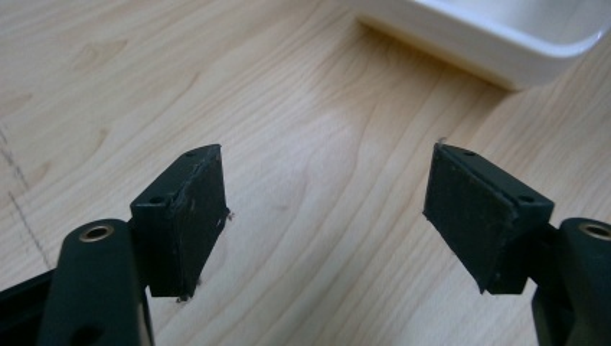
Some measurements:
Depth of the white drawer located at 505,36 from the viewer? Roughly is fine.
About 16 centimeters
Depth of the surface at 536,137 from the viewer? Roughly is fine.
About 18 centimeters
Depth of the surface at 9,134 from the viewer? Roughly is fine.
About 18 centimeters
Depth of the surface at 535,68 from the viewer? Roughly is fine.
About 16 centimeters
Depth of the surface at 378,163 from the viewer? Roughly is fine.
About 17 centimeters
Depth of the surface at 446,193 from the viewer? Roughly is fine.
About 10 centimeters
